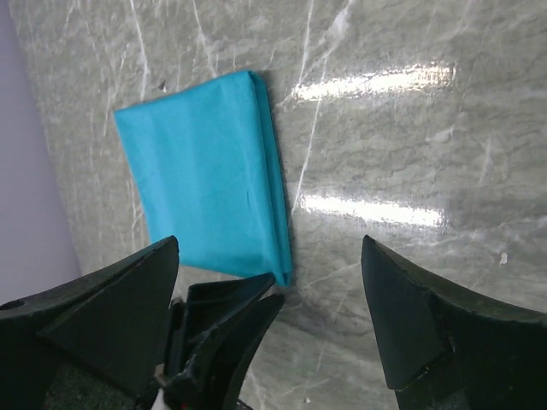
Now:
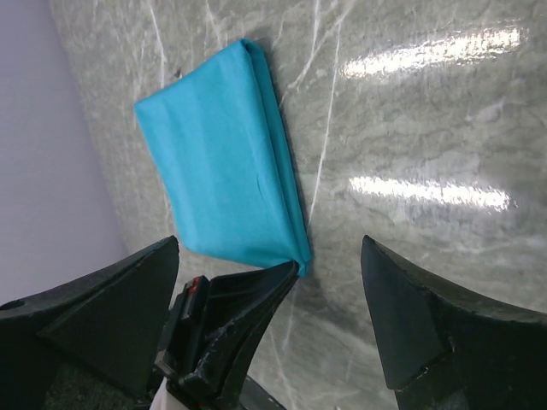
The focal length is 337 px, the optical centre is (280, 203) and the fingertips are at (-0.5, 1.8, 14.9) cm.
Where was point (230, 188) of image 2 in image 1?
[217, 200]
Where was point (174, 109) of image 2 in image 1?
[162, 122]
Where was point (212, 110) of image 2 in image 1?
[206, 128]
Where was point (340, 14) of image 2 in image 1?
[327, 50]
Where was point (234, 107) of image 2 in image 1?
[232, 127]
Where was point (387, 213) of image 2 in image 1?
[360, 216]
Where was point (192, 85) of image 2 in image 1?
[186, 103]
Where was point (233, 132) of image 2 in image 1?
[227, 150]
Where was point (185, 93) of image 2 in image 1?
[178, 109]
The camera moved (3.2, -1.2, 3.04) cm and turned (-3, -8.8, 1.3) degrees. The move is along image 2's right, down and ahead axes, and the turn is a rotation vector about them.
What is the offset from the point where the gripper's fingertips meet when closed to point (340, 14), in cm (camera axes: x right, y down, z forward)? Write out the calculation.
Same point in image 1: (327, 50)
Lens distortion: small
Corrected for the turn = (327, 50) rotated by (3, 8.8, -1.3) degrees = (379, 21)
Shift in x = 379 - 340 = 39 px
Pixels from centre = 379 - 280 = 99 px
Depth = (focal length * move right - pixels from centre * move ahead) / shift = (337 * 3.2 - 99 * 3.04) / 39 = (1078.4 - 300.96) / 39 = 777.44 / 39 = 19.9 cm
Right of the camera = (x - centre x) * depth / focal length = (340 - 280) * 19.9 / 337 = 3.5 cm
Down from the camera = (y - centre y) * depth / focal length = (14 - 203) * 19.9 / 337 = -11.2 cm
From the fingertips = (right, down, depth) - fingertips = (3.5, -11.2, 19.9) - (-0.5, 1.8, 14.9) = (4.0, -13.0, 5.0) cm
Would the fingertips close on that exact spot? no
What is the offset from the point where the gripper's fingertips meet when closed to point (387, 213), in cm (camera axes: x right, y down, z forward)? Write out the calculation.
Same point in image 1: (360, 216)
Lens distortion: small
Corrected for the turn = (360, 216) rotated by (3, 8.8, -1.3) degrees = (417, 196)
Shift in x = 417 - 387 = 30 px
Pixels from centre = 417 - 280 = 137 px
Depth = (focal length * move right - pixels from centre * move ahead) / shift = (337 * 3.2 - 137 * 3.04) / 30 = (1078.4 - 416.48) / 30 = 661.92 / 30 = 22.1 cm
Right of the camera = (x - centre x) * depth / focal length = (387 - 280) * 22.1 / 337 = 7.0 cm
Down from the camera = (y - centre y) * depth / focal length = (213 - 203) * 22.1 / 337 = 0.7 cm
From the fingertips = (right, down, depth) - fingertips = (7.0, 0.7, 22.1) - (-0.5, 1.8, 14.9) = (7.5, -1.1, 7.2) cm
Would the fingertips close on that exact spot? no
